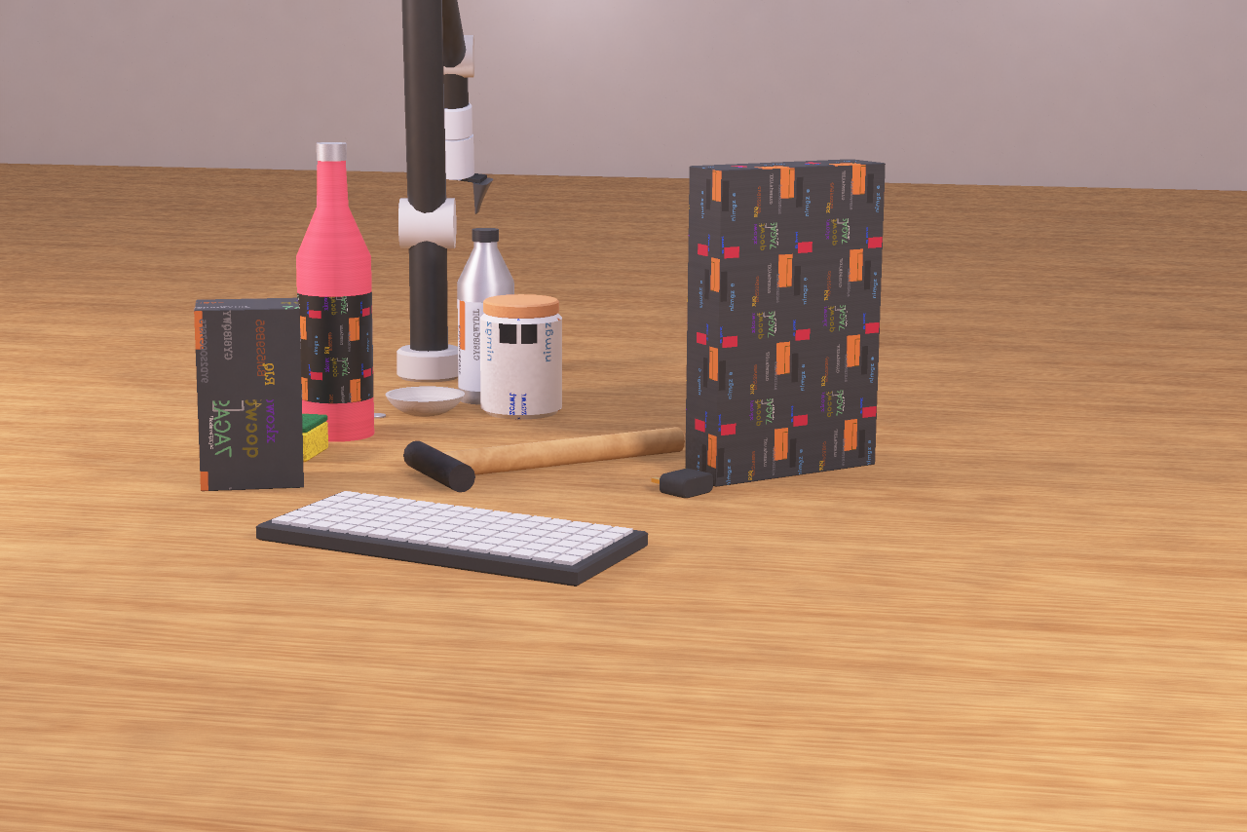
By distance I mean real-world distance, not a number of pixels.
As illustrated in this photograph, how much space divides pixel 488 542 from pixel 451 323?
1207 mm

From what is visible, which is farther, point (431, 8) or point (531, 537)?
point (431, 8)

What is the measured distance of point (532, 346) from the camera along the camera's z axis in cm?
212.7

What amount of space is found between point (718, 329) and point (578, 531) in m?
0.285

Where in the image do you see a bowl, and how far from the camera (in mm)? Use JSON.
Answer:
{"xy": [425, 399], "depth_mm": 2207}

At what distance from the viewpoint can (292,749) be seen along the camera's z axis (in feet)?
3.937

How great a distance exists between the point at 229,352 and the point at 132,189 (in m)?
3.015

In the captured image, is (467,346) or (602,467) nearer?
(602,467)

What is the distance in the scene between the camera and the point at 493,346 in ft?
7.006

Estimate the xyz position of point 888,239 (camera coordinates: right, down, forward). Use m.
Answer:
(0.509, -0.339, 3.807)

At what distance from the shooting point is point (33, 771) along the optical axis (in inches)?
45.82

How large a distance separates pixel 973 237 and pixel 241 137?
2.227 metres

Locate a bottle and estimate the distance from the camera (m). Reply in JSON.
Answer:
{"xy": [336, 308], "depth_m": 2.005}

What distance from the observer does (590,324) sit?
2.776 meters

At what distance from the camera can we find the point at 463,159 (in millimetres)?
2833

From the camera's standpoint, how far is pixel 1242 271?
3.387 meters

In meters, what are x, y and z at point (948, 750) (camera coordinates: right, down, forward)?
(0.197, 0.203, 1.207)

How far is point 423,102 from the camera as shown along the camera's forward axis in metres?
2.273
